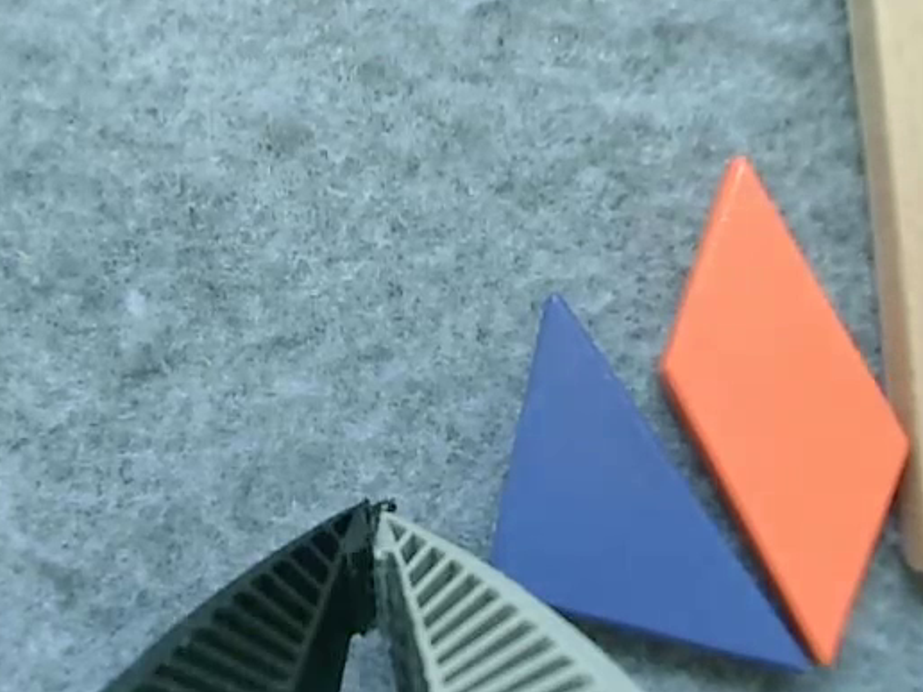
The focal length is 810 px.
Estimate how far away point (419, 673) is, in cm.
9.3
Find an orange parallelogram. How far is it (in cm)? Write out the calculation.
Pixel: (773, 390)
Endpoints: (706, 452), (866, 365)
Size in pixels = √((866 - 706)² + (452 - 365)²) = 182 px
Real size ≈ 2.5 cm
Distance = focal length × real size / size in pixels = 810 × 2.5 / 182 = 11.1 cm
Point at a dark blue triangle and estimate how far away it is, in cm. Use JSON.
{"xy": [607, 535], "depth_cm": 11.7}
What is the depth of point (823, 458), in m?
0.114
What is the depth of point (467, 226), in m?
0.132
